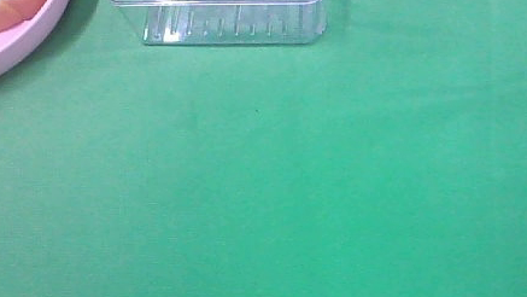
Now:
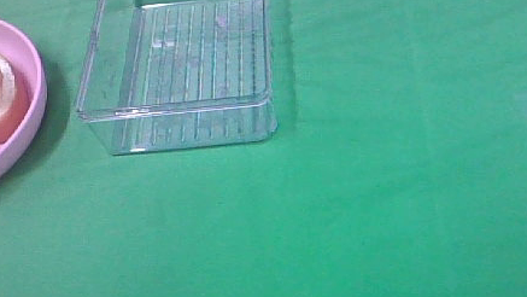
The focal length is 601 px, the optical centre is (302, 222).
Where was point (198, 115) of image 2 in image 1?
[239, 8]
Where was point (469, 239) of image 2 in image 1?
[523, 177]
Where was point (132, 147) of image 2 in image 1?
[165, 38]
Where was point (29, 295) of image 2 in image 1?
[52, 189]
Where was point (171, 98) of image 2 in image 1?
out of view
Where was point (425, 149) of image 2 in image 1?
[487, 69]
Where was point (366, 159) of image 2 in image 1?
[419, 76]
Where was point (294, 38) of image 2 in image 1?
out of view
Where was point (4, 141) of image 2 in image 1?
[29, 18]
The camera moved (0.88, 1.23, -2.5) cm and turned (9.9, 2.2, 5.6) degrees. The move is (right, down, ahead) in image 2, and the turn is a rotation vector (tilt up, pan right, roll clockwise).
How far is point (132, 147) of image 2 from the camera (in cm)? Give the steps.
In image 1: (165, 38)
Lens distortion: small
Corrected for the turn = (165, 38) rotated by (-9.9, -2.2, -5.6) degrees = (134, 160)
Shift in y = 160 − 147 = 13 px
Pixels from centre = 160 − 222 = -62 px
Depth = (focal length × move down − pixels from centre × move ahead) ÷ shift = (601 × 1.23 − (-62) × (-2.5)) ÷ 13 = (739.23 − 155) ÷ 13 = 584.23 ÷ 13 = 44.9 cm
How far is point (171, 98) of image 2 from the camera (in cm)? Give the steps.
In image 1: out of view, so can't triangulate
Estimated depth ≈ 47.1 cm
